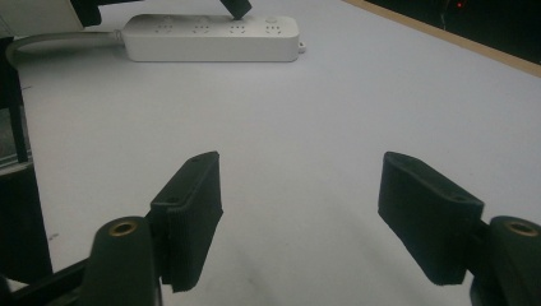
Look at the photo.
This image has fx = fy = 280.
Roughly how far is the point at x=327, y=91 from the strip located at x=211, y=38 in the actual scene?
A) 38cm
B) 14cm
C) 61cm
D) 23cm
B
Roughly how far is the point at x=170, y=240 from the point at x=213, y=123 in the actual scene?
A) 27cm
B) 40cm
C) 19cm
C
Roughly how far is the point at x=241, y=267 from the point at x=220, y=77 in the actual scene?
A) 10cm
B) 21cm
B
